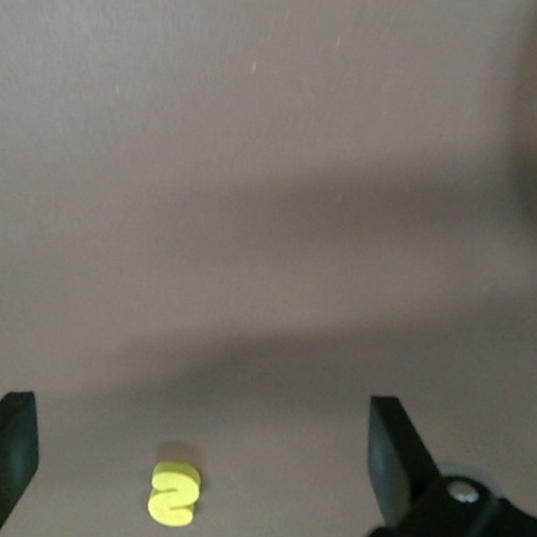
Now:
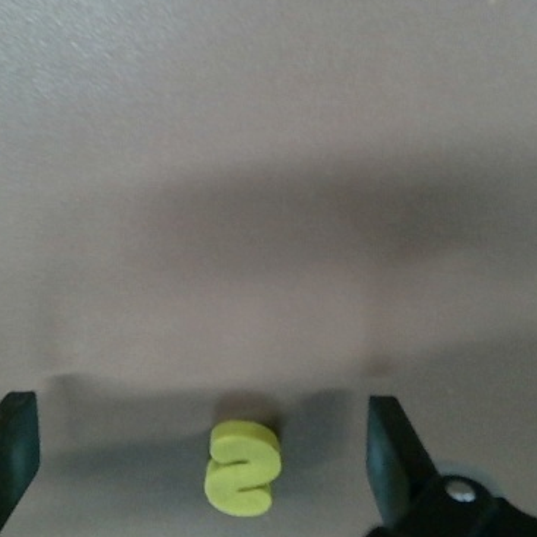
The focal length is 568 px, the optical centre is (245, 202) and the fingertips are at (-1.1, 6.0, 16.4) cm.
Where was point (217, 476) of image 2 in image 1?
[156, 499]
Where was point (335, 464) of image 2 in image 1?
[238, 493]
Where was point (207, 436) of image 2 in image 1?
[150, 470]
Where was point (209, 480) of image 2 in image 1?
[151, 501]
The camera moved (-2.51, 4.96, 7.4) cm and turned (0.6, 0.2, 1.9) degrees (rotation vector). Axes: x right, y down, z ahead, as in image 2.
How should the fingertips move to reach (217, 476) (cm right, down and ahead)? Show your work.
In image 1: (156, 499)
Lens distortion: small
Without the rotation = (156, 499) rotated by (-0.6, -0.2, -1.9) degrees = (164, 510)
Disparity in x = 164 − 217 = -53 px
Pixels from centre = 164 − 245 = -81 px
Depth = (focal length × move right − pixels from centre × move ahead) ÷ disparity = (568 × (-2.51) − (-81) × 7.4) ÷ (-53) = (-1425.68 − (-599.4)) ÷ (-53) = -826.28 ÷ (-53) = 15.6 cm
Right of the camera = (x − centre x) × depth ÷ focal length = (217 − 245) × 15.6 ÷ 568 = -0.8 cm
Down from the camera = (y − centre y) × depth ÷ focal length = (476 − 202) × 15.6 ÷ 568 = 7.5 cm
From the fingertips = (right, down, depth) − fingertips = (-0.8, 7.5, 15.6) − (-1.1, 6.0, 16.4) = (0.3, 1.5, -0.8) cm
Between the fingers? maybe
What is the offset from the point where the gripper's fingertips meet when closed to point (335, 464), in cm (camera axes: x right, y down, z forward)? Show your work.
In image 1: (238, 493)
Lens distortion: small
Without the rotation = (238, 493) rotated by (-0.6, -0.2, -1.9) degrees = (246, 501)
Disparity in x = 246 − 335 = -89 px
Pixels from centre = 246 − 245 = 1 px
Depth = (focal length × move right − pixels from centre × move ahead) ÷ disparity = (568 × (-2.51) − 1 × 7.4) ÷ (-89) = (-1425.68 − 7.4) ÷ (-89) = -1433.08 ÷ (-89) = 16.1 cm
Right of the camera = (x − centre x) × depth ÷ focal length = (335 − 245) × 16.1 ÷ 568 = 2.6 cm
Down from the camera = (y − centre y) × depth ÷ focal length = (464 − 202) × 16.1 ÷ 568 = 7.4 cm
From the fingertips = (right, down, depth) − fingertips = (2.6, 7.4, 16.1) − (-1.1, 6.0, 16.4) = (3.7, 1.4, -0.3) cm
Between the fingers? maybe
